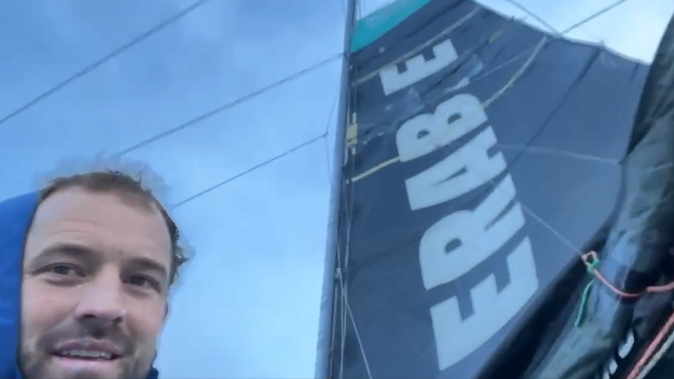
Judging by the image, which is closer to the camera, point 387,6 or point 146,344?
point 146,344

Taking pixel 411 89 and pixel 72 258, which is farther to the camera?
pixel 411 89

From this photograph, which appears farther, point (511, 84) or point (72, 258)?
point (511, 84)

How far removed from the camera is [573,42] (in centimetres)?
196

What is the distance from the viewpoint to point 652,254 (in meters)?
0.86

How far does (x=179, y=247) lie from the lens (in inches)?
22.3

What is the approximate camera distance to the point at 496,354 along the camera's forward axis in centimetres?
117

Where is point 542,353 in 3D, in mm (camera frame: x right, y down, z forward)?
(278, 222, 1049)

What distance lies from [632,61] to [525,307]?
2.15ft

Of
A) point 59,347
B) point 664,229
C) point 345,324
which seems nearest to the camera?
point 59,347

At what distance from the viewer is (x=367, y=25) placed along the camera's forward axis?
236cm

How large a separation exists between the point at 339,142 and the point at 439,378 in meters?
0.74

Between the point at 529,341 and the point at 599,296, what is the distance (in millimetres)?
196

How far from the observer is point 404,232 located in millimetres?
1875

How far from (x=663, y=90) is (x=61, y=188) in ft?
2.47

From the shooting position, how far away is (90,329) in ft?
1.39

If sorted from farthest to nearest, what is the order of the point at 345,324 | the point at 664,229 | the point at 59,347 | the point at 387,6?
1. the point at 387,6
2. the point at 345,324
3. the point at 664,229
4. the point at 59,347

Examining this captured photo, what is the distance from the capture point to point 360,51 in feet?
7.65

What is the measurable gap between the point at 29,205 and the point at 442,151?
1633 mm

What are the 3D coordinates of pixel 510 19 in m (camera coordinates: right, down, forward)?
(0.48, -0.47, 2.12)

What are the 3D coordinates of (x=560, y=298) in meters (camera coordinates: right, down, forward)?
(0.32, 0.15, 1.09)

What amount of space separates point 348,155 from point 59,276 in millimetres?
1609

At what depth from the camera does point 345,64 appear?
7.41 feet
